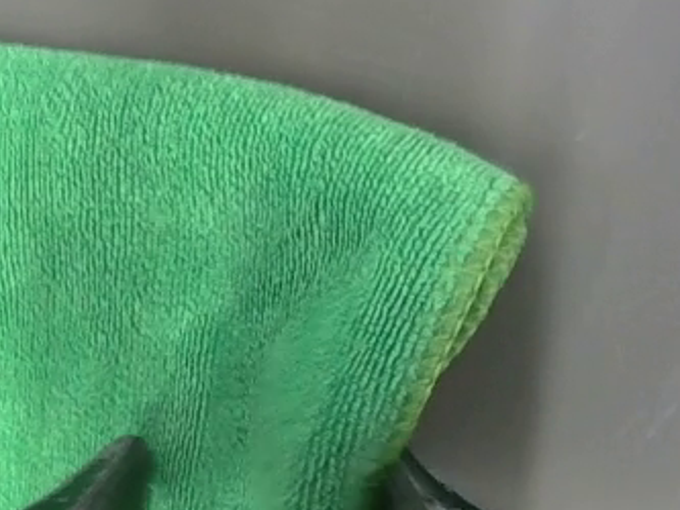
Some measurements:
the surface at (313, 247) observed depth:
5.0 in.
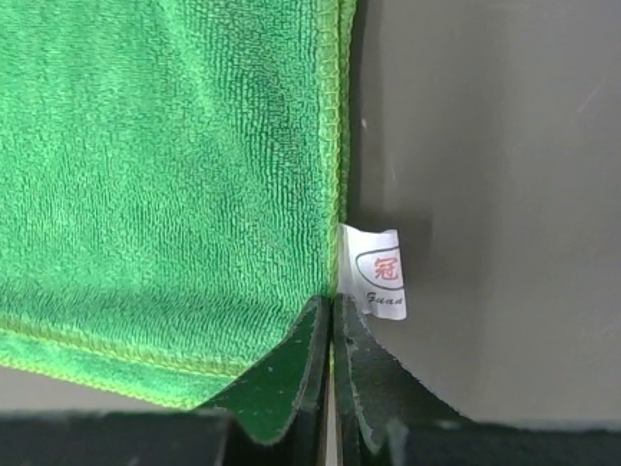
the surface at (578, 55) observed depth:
4.8 in.
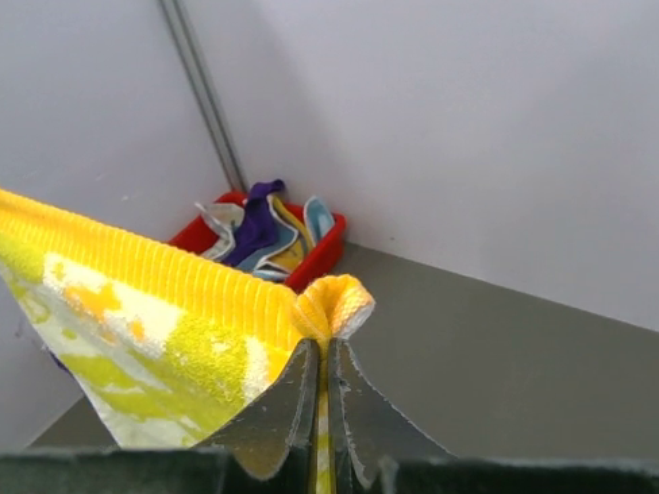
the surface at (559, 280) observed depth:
29.7 in.
